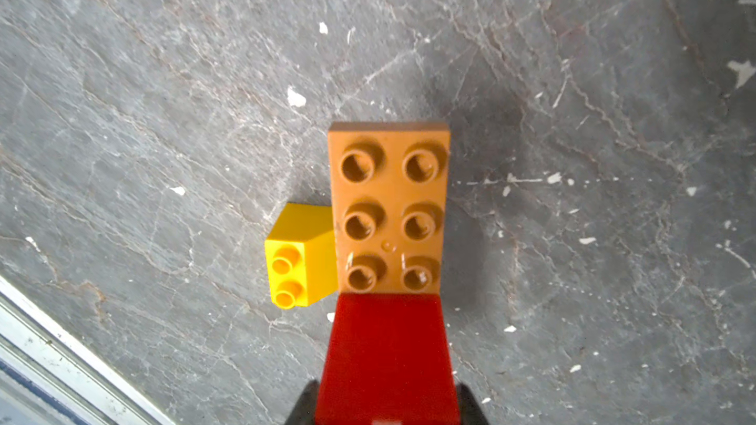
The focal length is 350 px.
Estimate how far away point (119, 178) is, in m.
0.159
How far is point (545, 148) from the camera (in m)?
0.145
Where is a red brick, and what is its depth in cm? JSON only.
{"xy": [387, 352], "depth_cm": 9.0}
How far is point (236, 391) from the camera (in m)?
0.223
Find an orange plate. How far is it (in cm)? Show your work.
Position in the image: (388, 205)
Edge pixels: (332, 207), (445, 209)
Apparent span = √((445 - 332)² + (209 - 207)²) = 113 px
Physical span ≈ 3.1 cm
Distance from the camera = focal length × physical span / apparent span = 350 × 3.1 / 113 = 9.6 cm
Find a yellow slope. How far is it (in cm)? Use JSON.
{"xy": [300, 259], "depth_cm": 14.0}
